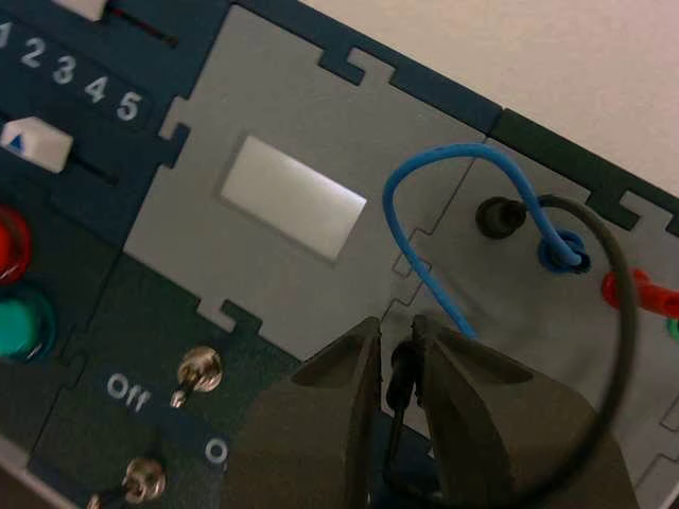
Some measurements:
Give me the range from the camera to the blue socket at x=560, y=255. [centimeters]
roughly 13.2 cm

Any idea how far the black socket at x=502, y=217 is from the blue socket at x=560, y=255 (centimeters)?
roughly 2.1 cm

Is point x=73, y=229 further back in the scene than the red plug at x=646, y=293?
yes

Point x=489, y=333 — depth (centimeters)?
roughly 14.8 cm

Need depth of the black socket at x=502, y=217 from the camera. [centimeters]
roughly 14.1 cm

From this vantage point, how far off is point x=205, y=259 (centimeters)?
roughly 17.0 cm

